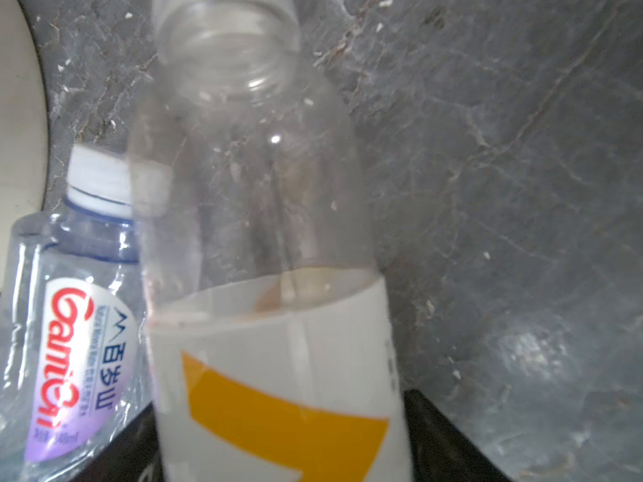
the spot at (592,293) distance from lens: 3.9 inches
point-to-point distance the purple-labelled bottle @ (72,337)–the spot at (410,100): 5.2 inches
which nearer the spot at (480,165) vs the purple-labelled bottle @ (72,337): The purple-labelled bottle @ (72,337)
